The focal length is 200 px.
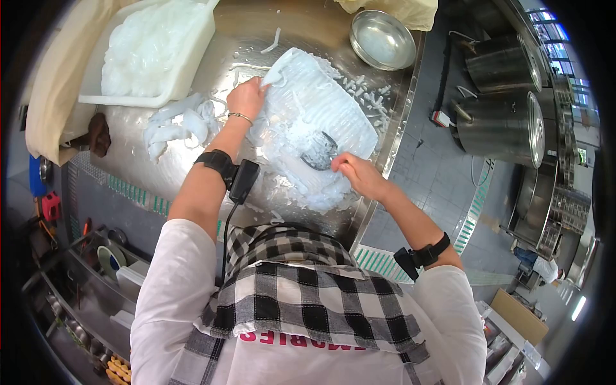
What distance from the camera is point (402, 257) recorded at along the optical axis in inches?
13.13

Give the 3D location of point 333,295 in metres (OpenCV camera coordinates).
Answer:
(0.027, 0.109, 0.191)

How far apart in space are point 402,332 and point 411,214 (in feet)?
0.71

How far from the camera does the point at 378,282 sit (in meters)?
0.21

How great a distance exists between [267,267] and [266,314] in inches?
2.81

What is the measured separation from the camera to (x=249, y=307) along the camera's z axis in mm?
154

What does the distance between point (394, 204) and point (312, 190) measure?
0.19 metres

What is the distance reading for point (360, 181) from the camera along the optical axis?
0.35m

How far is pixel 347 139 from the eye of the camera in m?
0.43

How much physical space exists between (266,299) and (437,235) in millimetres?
306

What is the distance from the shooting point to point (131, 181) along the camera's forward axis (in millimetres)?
381

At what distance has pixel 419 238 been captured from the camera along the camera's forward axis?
0.31 m

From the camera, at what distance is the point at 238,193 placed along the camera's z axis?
0.29 m

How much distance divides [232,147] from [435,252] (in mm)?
397

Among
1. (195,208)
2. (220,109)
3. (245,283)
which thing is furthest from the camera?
(220,109)

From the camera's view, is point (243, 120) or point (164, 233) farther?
point (243, 120)

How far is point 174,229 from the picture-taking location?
7.67 inches

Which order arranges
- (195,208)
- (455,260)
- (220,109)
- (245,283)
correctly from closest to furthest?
(245,283) → (195,208) → (455,260) → (220,109)

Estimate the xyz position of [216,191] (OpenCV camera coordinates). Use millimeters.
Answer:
(-135, -3, 272)

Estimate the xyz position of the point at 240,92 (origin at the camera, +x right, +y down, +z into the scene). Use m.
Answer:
(-0.131, -0.196, 0.332)

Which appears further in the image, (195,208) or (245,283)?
(195,208)

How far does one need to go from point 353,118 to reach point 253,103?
0.23 m
